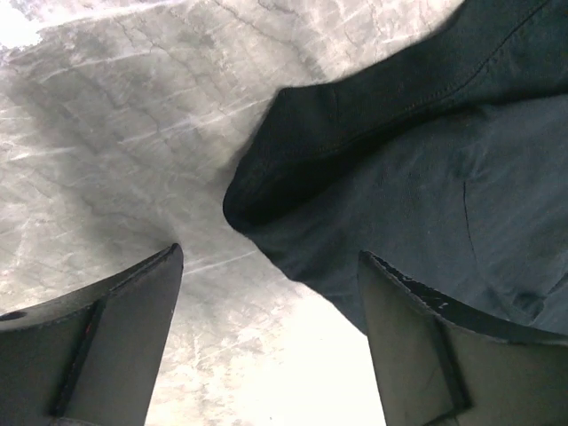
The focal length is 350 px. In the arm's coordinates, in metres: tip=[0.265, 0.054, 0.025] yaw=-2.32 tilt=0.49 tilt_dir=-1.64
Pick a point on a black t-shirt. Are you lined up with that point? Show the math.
Black t-shirt: pixel (426, 177)
Going straight down, the gripper lands at: (262, 244)
Error right in the image ≈ 0.084 m
Error up in the image ≈ 0.020 m
Image right, in the arm's axes = (cos(yaw), sin(yaw)) = (cos(-2.32), sin(-2.32)) = (-0.681, -0.732)
Image up, in the arm's axes = (-sin(yaw), cos(yaw)) = (0.732, -0.681)
Move = error right × image right + error up × image up = 0.084 × (-0.681, -0.732) + 0.020 × (0.732, -0.681) = (-0.043, -0.075) m
New position = tip + move = (0.265, 0.054) + (-0.043, -0.075) = (0.222, -0.021) m
Length of the move = √((-0.043)² + (-0.075)²) = 0.086 m
Lined up (within 0.02 m)? 0.086 ≥ 0.02, so no
